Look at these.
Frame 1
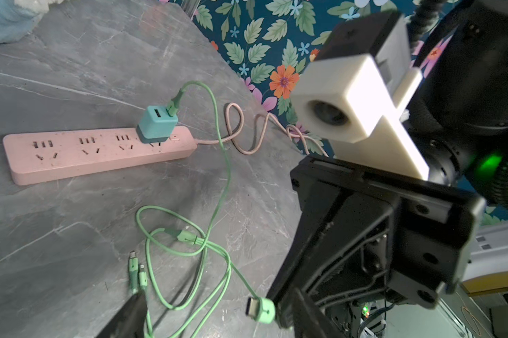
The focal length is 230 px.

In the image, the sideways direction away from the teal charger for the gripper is right.
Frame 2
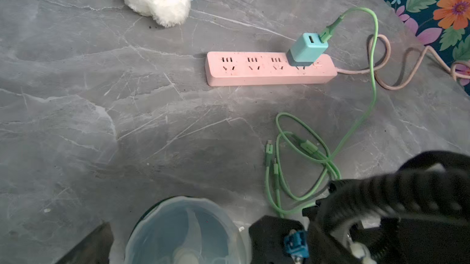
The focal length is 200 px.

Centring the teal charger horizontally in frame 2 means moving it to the left.
